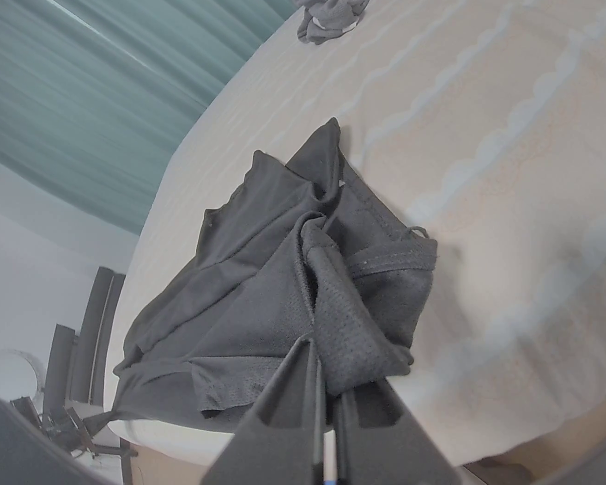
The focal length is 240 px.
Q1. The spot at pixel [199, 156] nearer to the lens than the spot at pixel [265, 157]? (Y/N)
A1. N

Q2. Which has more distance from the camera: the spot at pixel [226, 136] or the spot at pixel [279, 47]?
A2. spot at pixel [279, 47]

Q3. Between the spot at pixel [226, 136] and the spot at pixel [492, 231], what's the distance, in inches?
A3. 21.5

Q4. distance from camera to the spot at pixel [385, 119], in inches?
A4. 6.8

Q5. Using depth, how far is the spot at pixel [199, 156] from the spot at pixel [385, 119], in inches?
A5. 23.6

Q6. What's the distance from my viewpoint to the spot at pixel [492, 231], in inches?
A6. 3.7

